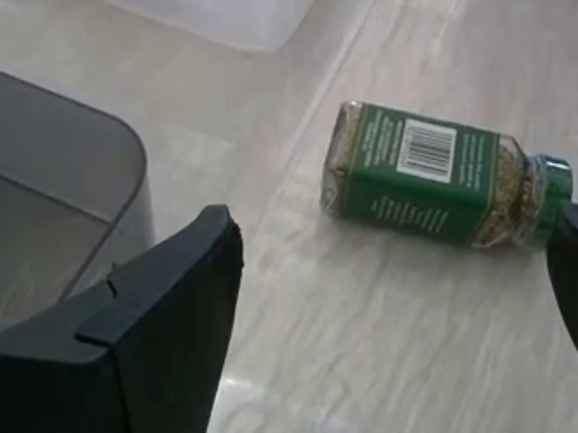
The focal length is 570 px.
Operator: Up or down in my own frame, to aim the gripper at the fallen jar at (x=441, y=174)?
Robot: down
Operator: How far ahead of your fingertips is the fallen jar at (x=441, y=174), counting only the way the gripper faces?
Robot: 12.6 centimetres
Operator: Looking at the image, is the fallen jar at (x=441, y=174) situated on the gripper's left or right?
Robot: right
